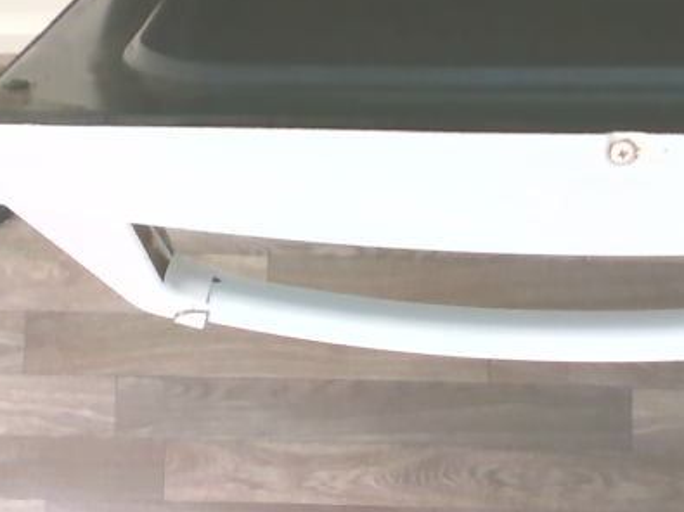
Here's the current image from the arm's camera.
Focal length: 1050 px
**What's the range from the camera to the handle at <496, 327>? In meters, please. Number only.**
0.424

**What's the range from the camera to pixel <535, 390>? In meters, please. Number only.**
1.039

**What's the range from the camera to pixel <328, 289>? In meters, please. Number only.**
1.051

